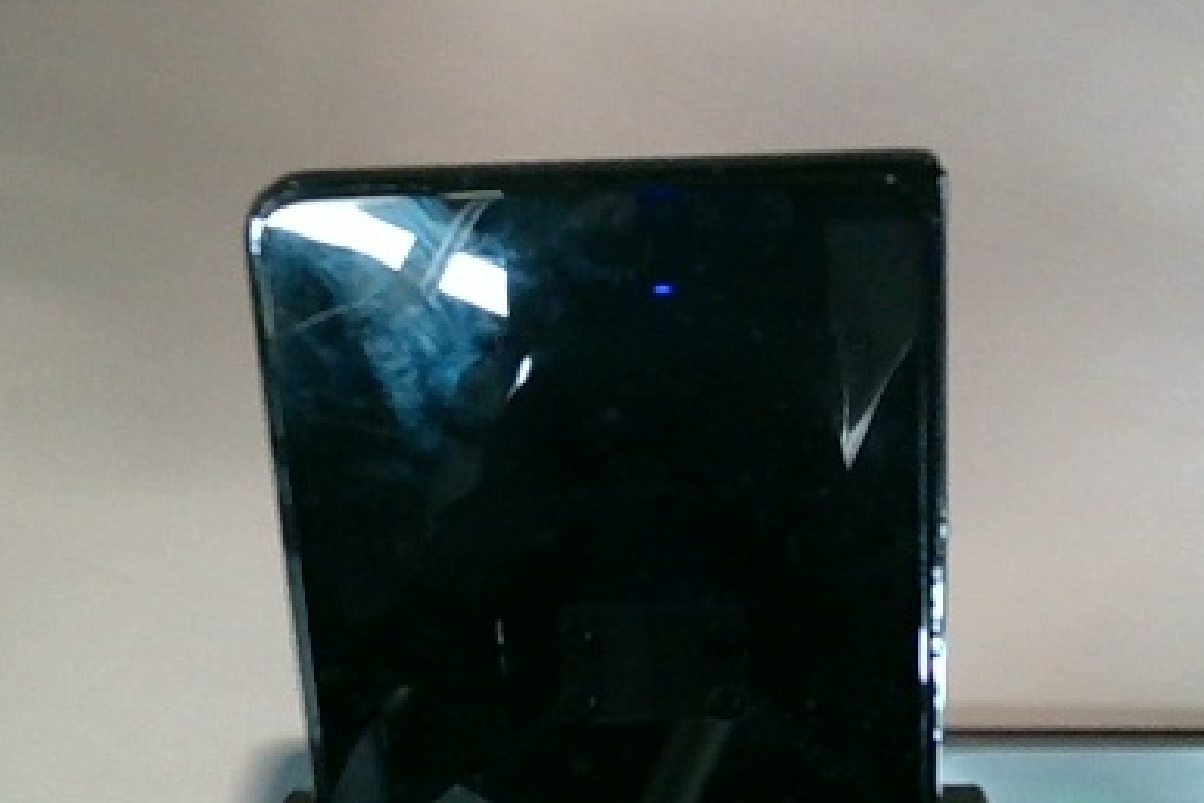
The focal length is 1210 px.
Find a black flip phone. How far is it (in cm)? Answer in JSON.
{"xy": [605, 412], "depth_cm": 12.8}
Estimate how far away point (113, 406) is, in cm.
28.0
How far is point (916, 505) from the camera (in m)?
0.131
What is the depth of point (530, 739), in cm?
13.7
